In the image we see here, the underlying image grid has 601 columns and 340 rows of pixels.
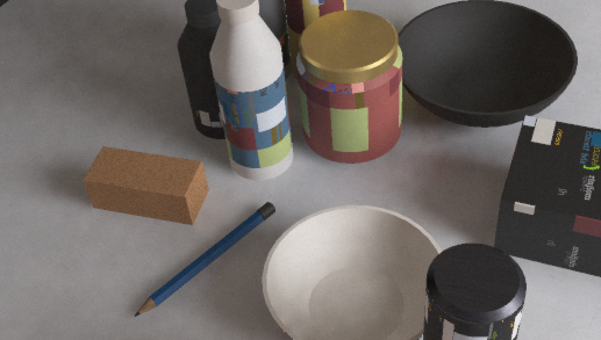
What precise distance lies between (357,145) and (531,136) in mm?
136

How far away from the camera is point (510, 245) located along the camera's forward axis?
62.6cm

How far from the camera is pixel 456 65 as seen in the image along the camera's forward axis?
77.9 cm

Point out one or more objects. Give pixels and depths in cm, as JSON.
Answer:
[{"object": "pencil", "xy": [207, 258], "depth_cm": 64.3}, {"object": "can", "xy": [470, 334], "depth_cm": 45.8}, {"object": "box", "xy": [147, 185], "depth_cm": 66.3}, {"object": "bottle", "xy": [250, 87], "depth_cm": 63.1}]

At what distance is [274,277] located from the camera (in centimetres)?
60.2

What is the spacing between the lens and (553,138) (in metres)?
0.63

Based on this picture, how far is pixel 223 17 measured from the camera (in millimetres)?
603

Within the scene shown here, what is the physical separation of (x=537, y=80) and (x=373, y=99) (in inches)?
7.00

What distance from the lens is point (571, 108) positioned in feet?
2.42

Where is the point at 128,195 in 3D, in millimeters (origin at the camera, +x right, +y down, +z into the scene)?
(-137, 20, 671)

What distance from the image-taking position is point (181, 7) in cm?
88.4

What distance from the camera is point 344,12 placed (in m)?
0.68

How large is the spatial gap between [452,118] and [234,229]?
0.653ft

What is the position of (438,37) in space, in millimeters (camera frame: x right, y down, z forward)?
(127, -121, 778)

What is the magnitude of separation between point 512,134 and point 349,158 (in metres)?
0.14
